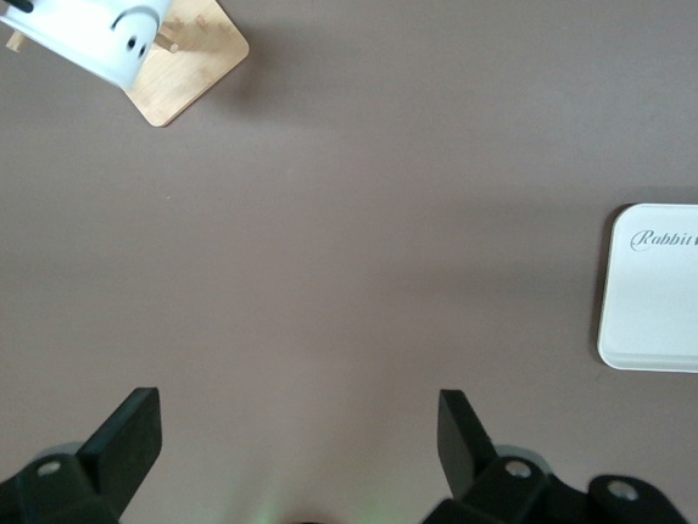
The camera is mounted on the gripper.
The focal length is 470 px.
The lateral shift required before the jaws line up with the cup is 14.3 cm to the left.
The axial distance from the jaws to the cup is 16.8 cm.
